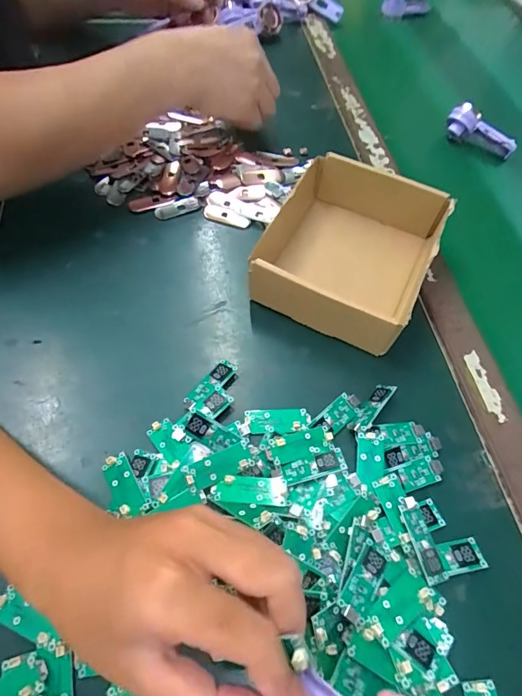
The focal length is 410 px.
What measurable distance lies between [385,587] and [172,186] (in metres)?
0.410

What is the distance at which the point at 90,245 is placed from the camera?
0.400 metres

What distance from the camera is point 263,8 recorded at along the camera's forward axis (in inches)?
22.82

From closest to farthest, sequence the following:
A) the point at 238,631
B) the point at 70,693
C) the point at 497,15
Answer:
the point at 238,631 < the point at 70,693 < the point at 497,15

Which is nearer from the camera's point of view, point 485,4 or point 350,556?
point 350,556

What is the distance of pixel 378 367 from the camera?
348 mm

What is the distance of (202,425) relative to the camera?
0.981ft

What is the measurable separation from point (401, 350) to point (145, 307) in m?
0.229

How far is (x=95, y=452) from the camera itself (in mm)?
298

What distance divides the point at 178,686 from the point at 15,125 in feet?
1.312

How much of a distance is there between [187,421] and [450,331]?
244 millimetres

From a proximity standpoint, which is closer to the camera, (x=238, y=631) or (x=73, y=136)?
(x=238, y=631)

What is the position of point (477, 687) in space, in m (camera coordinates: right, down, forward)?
(0.126, 0.197, 0.237)

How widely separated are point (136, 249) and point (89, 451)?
0.204 m

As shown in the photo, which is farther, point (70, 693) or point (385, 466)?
point (385, 466)

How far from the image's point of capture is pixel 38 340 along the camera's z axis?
1.134 ft

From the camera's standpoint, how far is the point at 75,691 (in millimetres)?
228

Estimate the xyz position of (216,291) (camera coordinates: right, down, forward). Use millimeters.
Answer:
(-41, -52, 379)

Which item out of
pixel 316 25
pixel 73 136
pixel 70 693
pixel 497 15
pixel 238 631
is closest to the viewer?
pixel 238 631

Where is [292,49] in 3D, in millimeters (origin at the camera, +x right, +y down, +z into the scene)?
(48, -446, 609)

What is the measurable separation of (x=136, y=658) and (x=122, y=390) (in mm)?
198

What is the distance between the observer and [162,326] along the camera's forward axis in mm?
357

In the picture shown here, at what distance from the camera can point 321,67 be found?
0.580 meters
